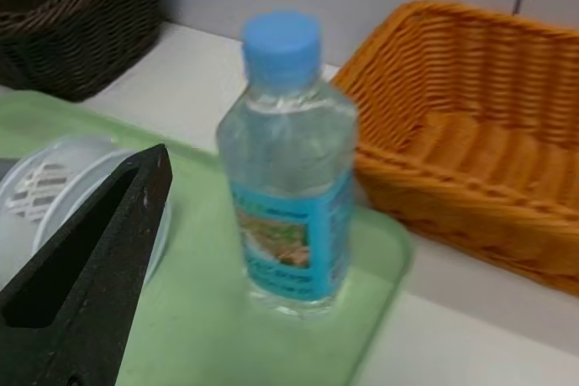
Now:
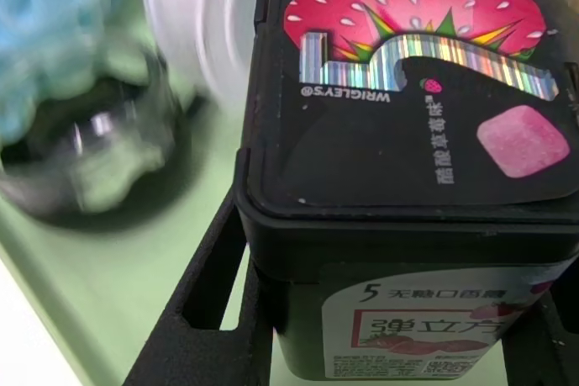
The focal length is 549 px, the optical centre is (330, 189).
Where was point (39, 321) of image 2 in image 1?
out of view
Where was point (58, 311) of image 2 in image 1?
out of view
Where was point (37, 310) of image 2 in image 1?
out of view
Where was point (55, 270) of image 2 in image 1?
out of view
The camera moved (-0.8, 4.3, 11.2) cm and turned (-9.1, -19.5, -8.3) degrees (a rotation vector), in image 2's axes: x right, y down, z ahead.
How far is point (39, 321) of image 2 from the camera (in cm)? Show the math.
In image 1: out of view, so can't triangulate
Depth by eye ≈ 21.0 cm
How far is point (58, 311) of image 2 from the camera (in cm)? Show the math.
In image 1: out of view, so can't triangulate
Depth by eye ≈ 20.9 cm
